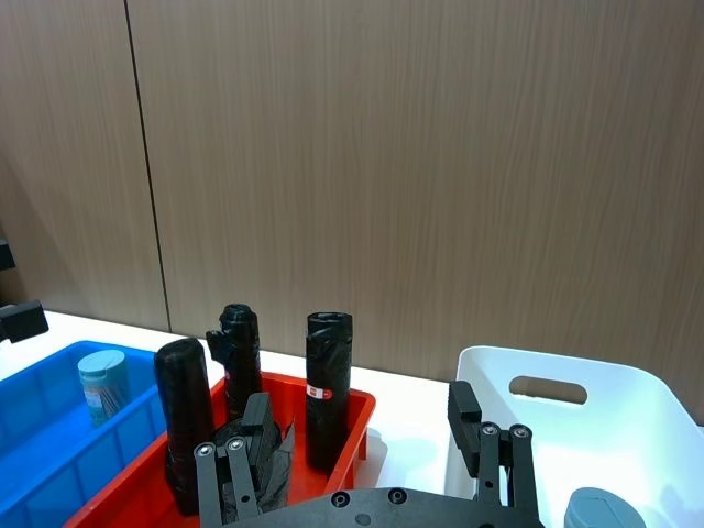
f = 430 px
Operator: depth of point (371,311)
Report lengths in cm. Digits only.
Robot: 62.0
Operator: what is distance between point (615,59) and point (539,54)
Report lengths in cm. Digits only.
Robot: 7.4
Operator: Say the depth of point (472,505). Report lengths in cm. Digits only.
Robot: 10.9
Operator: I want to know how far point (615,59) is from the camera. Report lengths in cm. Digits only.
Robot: 44.4
